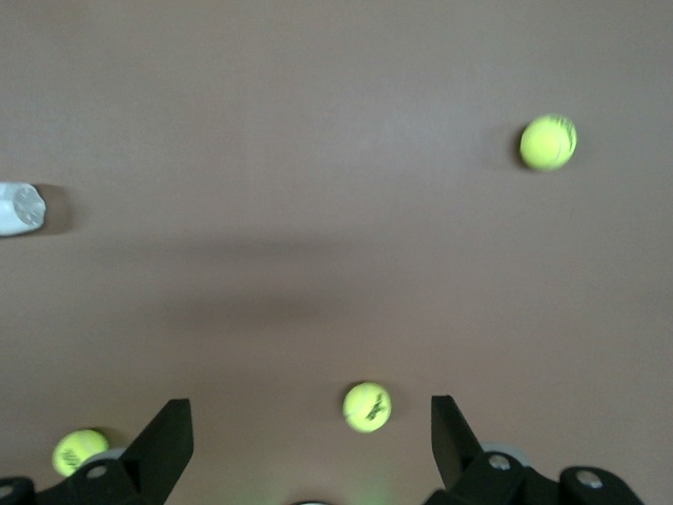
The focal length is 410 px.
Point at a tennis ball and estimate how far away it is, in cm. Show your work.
Pixel: (550, 137)
Endpoints: (548, 115), (548, 170)
Size in the image = 170 − 115 = 55 px
Real size ≈ 7.2 cm
Distance = focal length × real size ÷ size in the image = 410 × 7.2 ÷ 55 = 53.7 cm
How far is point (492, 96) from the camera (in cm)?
56.2
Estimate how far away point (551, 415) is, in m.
0.652
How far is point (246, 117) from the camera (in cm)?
57.6
